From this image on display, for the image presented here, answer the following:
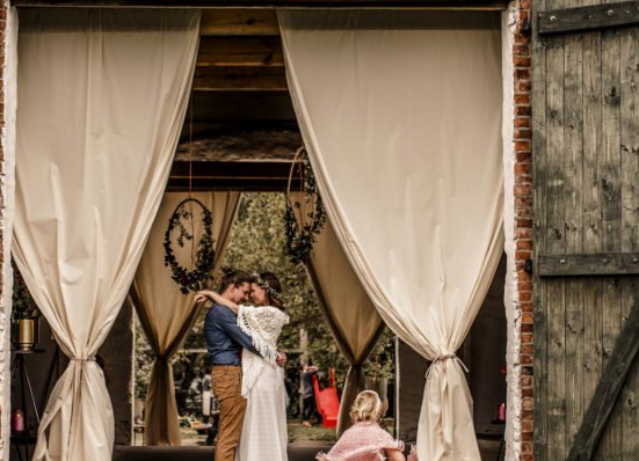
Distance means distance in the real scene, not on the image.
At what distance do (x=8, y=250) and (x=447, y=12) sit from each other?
129 inches

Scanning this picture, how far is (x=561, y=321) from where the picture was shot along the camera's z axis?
7551 mm

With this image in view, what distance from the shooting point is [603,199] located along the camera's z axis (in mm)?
7510

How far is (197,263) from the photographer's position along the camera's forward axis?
12.4m

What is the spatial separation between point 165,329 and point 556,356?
294 inches

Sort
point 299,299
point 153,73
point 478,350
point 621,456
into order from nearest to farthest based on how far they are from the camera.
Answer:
point 621,456 < point 153,73 < point 478,350 < point 299,299

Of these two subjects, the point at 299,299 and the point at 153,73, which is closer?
the point at 153,73

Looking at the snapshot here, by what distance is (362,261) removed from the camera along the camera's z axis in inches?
341

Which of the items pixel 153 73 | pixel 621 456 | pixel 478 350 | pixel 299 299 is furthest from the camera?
pixel 299 299

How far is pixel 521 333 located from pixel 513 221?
681 millimetres

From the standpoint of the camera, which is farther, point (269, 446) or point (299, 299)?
point (299, 299)

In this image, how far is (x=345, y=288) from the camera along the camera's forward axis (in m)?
13.7

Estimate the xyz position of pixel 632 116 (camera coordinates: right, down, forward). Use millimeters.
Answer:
(1788, -653, 7481)

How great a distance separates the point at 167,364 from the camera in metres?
14.2

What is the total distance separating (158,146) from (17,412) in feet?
10.6

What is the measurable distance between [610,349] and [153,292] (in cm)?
778

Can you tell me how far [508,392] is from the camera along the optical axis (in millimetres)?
8081

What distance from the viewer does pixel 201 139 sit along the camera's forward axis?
13227mm

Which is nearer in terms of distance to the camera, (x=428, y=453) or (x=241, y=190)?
(x=428, y=453)

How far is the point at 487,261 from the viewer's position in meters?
8.72

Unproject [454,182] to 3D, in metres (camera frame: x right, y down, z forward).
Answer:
(0.91, -0.32, 8.76)

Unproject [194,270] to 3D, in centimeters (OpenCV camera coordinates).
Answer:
(-127, 40, 1297)

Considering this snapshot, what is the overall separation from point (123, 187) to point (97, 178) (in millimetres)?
180
